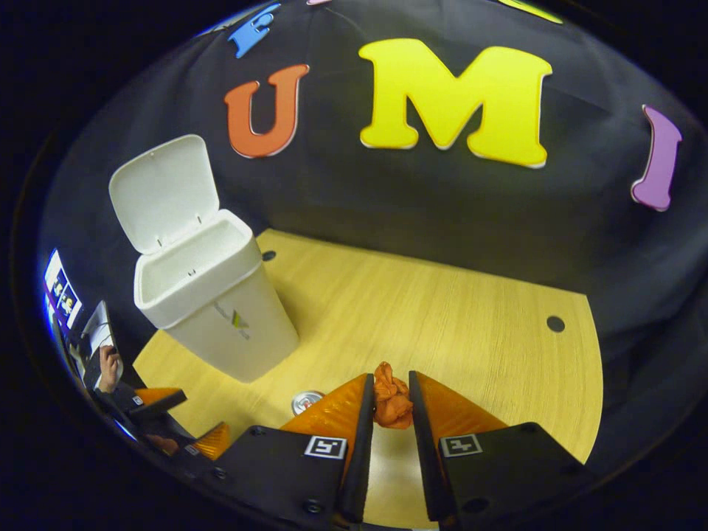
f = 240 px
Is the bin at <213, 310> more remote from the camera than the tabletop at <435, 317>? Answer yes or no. No.
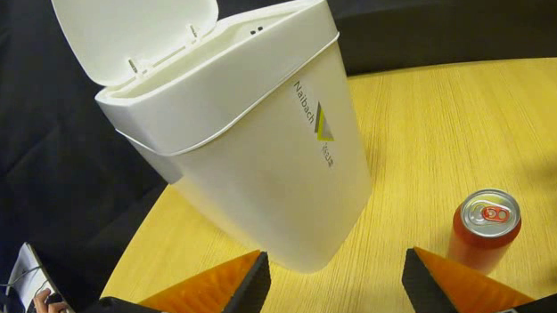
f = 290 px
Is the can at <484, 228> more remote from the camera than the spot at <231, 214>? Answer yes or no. No.
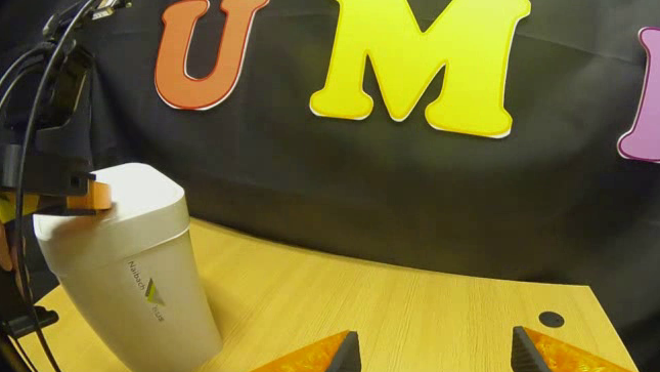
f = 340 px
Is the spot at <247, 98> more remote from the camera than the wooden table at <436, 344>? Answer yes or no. Yes.
